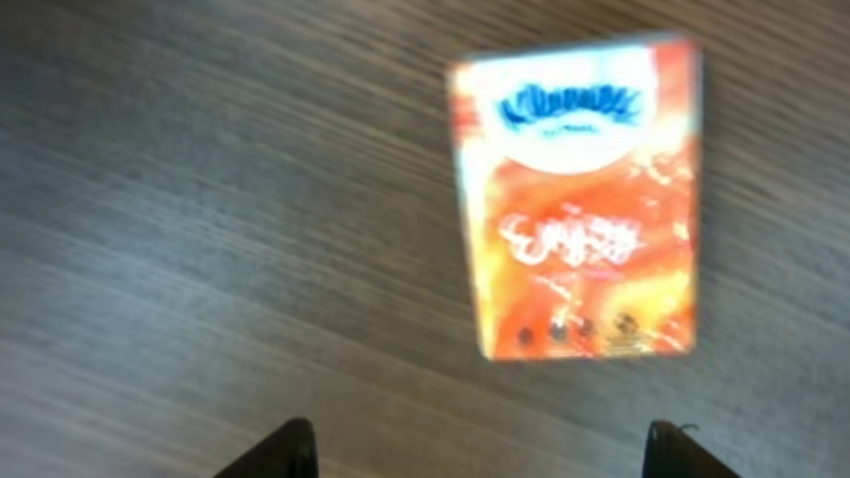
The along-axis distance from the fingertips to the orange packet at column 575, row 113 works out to 5.2 centimetres.
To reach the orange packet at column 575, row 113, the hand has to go right.
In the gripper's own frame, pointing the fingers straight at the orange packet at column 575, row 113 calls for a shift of 2.0 centimetres right and 4.3 centimetres up.
